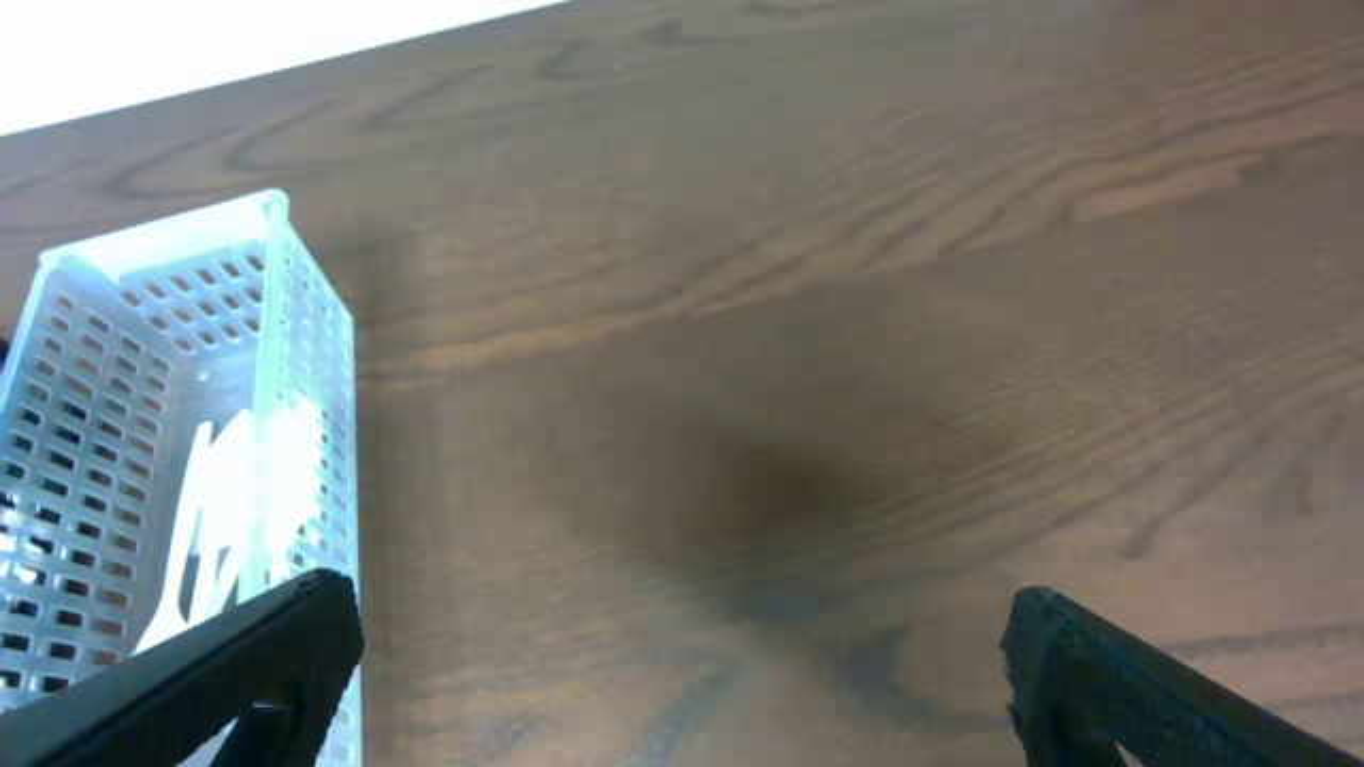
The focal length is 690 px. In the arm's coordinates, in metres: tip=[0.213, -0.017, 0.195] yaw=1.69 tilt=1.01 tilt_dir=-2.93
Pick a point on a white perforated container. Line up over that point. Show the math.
White perforated container: pixel (186, 327)
Spot straight below the gripper: (752, 758)
Offset right in the image ≈ -0.299 m
Offset up in the image ≈ 0.207 m
Image right, in the arm's axes = (cos(yaw), sin(yaw)) = (cos(1.69), sin(1.69)) = (-0.119, 0.993)
Image up, in the arm's axes = (-sin(yaw), cos(yaw)) = (-0.993, -0.119)
Move = offset right * image right + offset up * image up = -0.299 * (-0.119, 0.993) + 0.207 * (-0.993, -0.119) = (-0.170, -0.322) m
Goal = tip + move = (0.213, -0.017) + (-0.170, -0.322) = (0.043, -0.339) m
Distance to move = sqrt((-0.170)^2 + (-0.322)^2) = 0.364 m
Lined up to begin with (within 0.02 m)? 0.364 >= 0.02, so no
